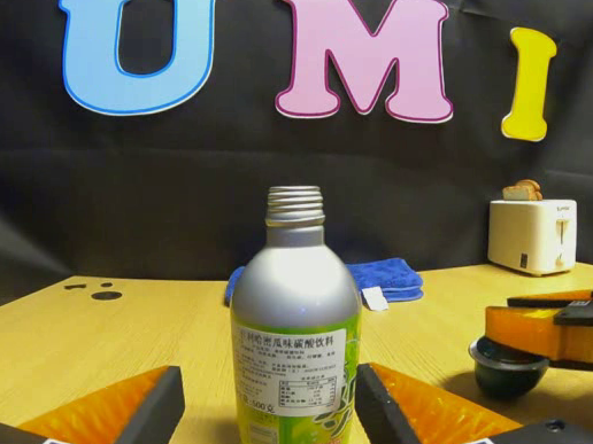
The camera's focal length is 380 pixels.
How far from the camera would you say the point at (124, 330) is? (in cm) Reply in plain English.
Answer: From the lens, the point at (124, 330) is about 39.0 cm away.
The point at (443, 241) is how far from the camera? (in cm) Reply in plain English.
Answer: Looking through the camera, the point at (443, 241) is about 68.9 cm away.
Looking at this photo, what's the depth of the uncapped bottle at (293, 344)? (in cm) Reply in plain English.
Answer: The uncapped bottle at (293, 344) lies at roughly 13.0 cm from the camera.
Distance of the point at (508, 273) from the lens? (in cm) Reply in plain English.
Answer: The distance from the camera to the point at (508, 273) is 63.8 cm.
